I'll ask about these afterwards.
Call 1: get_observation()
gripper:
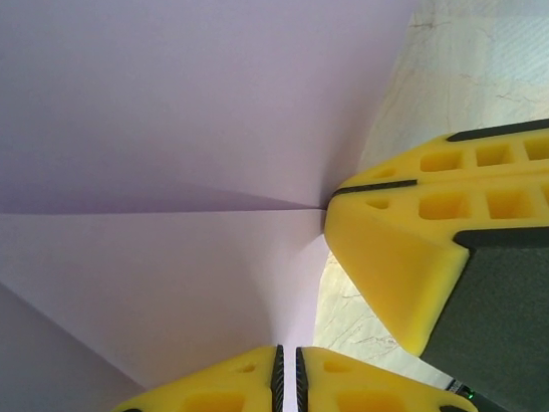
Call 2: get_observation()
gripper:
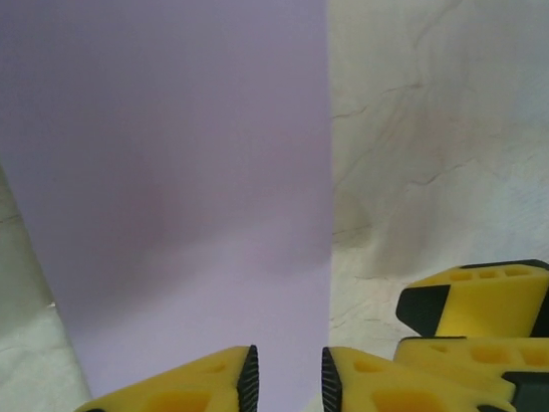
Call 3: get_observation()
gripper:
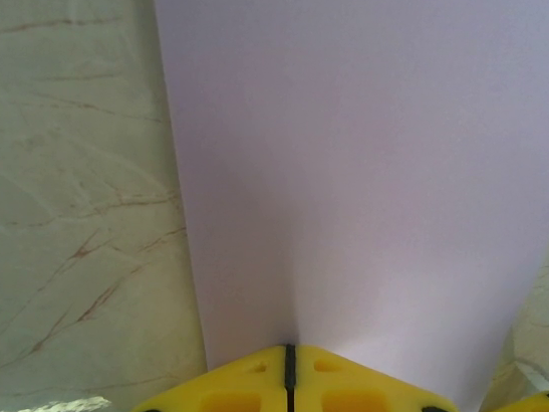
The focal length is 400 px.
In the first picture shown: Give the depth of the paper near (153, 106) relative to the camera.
6.2 centimeters.
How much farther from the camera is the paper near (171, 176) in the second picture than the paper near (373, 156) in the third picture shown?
3.1 centimeters.
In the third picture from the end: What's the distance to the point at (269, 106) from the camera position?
8.0 centimeters.
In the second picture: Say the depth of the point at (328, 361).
8.0 centimeters.
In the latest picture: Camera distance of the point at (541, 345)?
15.4 centimeters.
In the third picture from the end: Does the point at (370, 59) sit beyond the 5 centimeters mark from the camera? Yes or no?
Yes.
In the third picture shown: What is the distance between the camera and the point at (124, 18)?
5.3 centimeters.
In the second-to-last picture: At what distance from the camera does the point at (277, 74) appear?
12.3 centimeters.
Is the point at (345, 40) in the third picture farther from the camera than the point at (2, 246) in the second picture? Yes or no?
No.
